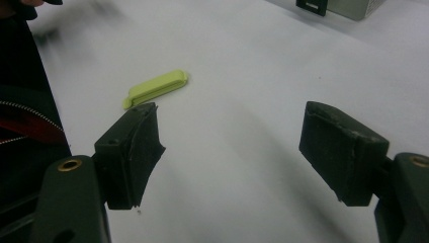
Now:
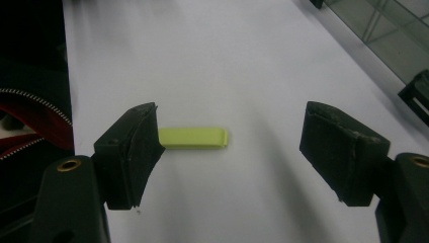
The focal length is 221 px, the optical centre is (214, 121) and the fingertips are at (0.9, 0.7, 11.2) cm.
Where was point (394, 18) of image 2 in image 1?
out of view
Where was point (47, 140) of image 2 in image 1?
[32, 138]
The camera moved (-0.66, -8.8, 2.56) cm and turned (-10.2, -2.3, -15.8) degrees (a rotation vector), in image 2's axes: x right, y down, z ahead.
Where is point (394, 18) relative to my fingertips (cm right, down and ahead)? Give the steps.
Same point in image 1: out of view, so can't triangulate
Depth by eye: about 12.5 cm
Right of the camera = (x - centre x) * depth / focal length = (394 - 214) * 12.5 / 221 = 10.2 cm
Down from the camera = (y - centre y) * depth / focal length = (18 - 121) * 12.5 / 221 = -5.8 cm
Offset = (right, down, depth) - fingertips = (10.2, -5.8, 12.5) - (0.9, 0.7, 11.2) = (9.3, -6.5, 1.3) cm
Between the fingers? no
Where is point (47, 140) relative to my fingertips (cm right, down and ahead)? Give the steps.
Same point in image 1: (32, 138)
Lens distortion: small
With the camera's turn undone = (32, 138) rotated by (10.2, 2.3, 15.8) degrees = (50, 50)
Shift in y = 50 - 140 = -90 px
Pixels from centre = 50 - 121 = -71 px
Depth = (focal length * move down - pixels from centre * move ahead) / shift = (221 * (-8.8) - (-71) * 2.56) / (-90) = (-1944.8 - (-181.76)) / (-90) = -1763.04 / (-90) = 19.6 cm
Right of the camera: about -15.0 cm
Down from the camera: about 1.7 cm
Offset = (right, down, depth) - fingertips = (-15.0, 1.7, 19.6) - (0.9, 0.7, 11.2) = (-15.9, 1.0, 8.4) cm
Between the fingers? no
